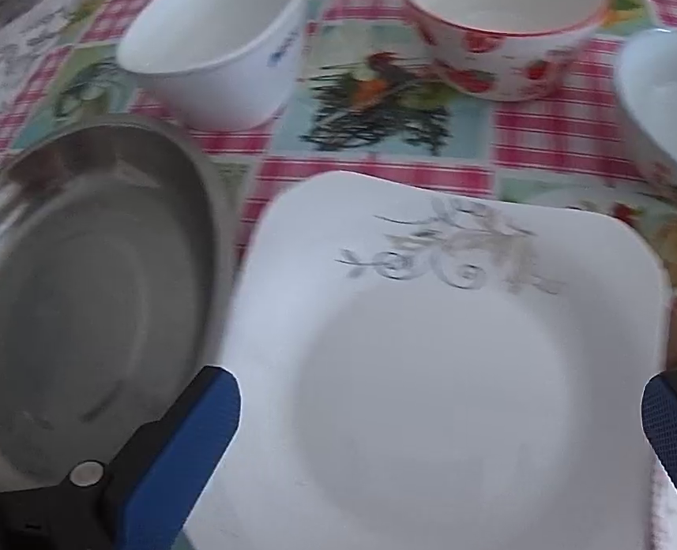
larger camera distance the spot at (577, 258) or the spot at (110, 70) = The spot at (110, 70).
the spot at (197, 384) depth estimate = 10cm.
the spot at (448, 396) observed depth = 18cm.
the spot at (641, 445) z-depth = 14cm.
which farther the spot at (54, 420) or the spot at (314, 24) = The spot at (314, 24).
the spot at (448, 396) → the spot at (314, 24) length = 27cm.
